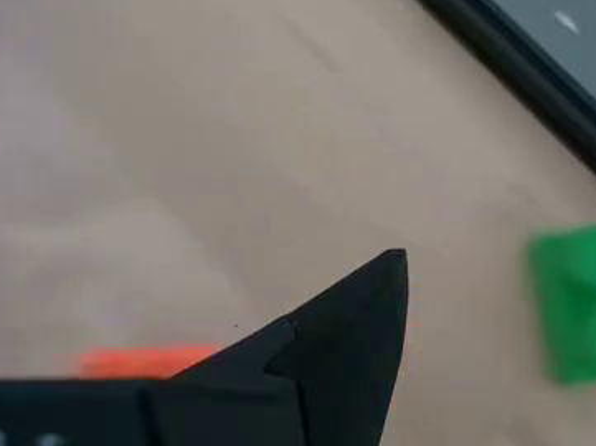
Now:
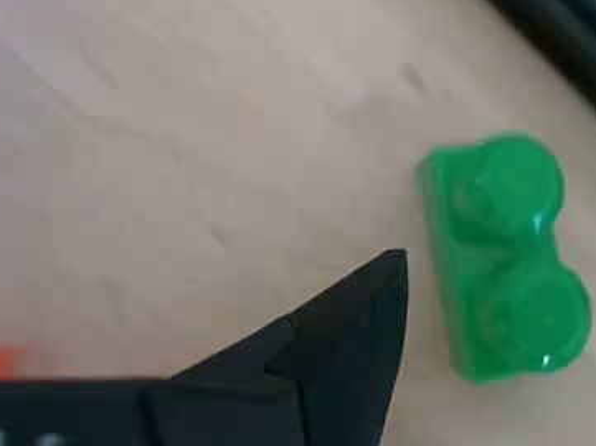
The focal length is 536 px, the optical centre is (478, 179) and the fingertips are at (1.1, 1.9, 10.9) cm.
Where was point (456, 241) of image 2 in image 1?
[559, 293]
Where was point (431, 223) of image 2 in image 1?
[540, 286]
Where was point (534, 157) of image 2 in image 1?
out of view
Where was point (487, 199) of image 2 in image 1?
[576, 265]
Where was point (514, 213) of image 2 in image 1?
out of view
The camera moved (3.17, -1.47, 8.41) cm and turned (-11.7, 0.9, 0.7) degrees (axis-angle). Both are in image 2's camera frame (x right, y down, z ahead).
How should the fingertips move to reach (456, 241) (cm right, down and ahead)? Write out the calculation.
Match in image 1: (559, 293)
Lens distortion: small
Corrected for the turn = (559, 293) rotated by (11.7, -0.9, -0.7) degrees = (549, 181)
Disparity in x = 549 - 456 = 93 px
Pixels from centre = 549 - 478 = 71 px
Depth = (focal length * move right - pixels from centre * move ahead) / disparity = (536 * 3.17 - 71 * 8.41) / 93 = (1699.12 - 597.11) / 93 = 1102.01 / 93 = 11.8 cm
Right of the camera = (x - centre x) * depth / focal length = (456 - 478) * 11.8 / 536 = -0.5 cm
Down from the camera = (y - centre y) * depth / focal length = (241 - 179) * 11.8 / 536 = 1.4 cm
Offset = (right, down, depth) - fingertips = (-0.5, 1.4, 11.8) - (1.1, 1.9, 10.9) = (-1.6, -0.5, 0.9) cm
Would closing now pinch that exact spot? maybe
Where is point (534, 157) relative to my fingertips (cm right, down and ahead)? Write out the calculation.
Match in image 1: out of view, so can't triangulate
Depth by eye ~ 11.7 cm
Right of the camera = (x - centre x) * depth / focal length = (534 - 478) * 11.7 / 536 = 1.2 cm
Down from the camera = (y - centre y) * depth / focal length = (157 - 179) * 11.7 / 536 = -0.5 cm
Offset = (right, down, depth) - fingertips = (1.2, -0.5, 11.7) - (1.1, 1.9, 10.9) = (0.1, -2.4, 0.8) cm
Would closing now pinch that exact spot? no
